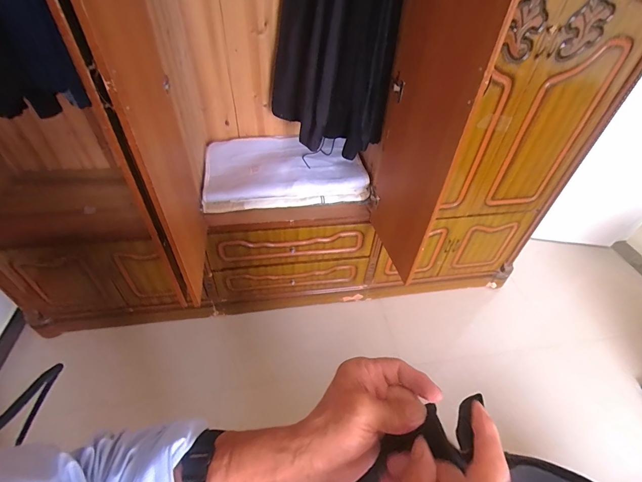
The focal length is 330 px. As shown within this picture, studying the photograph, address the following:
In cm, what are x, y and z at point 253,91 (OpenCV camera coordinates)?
(-27.5, -60.5, 133.2)

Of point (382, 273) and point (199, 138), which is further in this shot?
point (382, 273)

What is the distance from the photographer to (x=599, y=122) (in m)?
1.166

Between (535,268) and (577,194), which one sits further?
(535,268)

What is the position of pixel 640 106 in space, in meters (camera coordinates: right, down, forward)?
(1.729, -0.731, 1.774)

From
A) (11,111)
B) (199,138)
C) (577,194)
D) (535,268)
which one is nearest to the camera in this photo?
(11,111)

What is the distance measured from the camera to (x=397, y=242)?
1161 mm

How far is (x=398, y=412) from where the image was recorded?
0.272 meters

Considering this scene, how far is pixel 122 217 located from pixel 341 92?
921mm

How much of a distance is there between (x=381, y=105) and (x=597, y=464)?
1.943 m

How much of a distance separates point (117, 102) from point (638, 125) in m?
2.489

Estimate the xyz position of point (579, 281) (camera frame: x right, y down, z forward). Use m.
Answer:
(1.758, 0.273, 2.233)

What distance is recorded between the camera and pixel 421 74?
0.855m

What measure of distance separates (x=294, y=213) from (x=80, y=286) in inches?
35.68

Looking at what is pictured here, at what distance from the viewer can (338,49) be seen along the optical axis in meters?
1.049

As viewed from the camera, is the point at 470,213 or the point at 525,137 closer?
the point at 525,137

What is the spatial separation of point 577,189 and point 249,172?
2.078m

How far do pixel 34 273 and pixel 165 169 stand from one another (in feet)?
2.685

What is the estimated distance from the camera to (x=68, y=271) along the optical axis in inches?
49.37

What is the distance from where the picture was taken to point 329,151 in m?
1.398

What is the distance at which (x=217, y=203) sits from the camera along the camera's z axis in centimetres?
125.3

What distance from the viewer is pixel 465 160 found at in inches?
47.19

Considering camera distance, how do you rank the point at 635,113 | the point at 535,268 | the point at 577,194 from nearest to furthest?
the point at 635,113
the point at 577,194
the point at 535,268
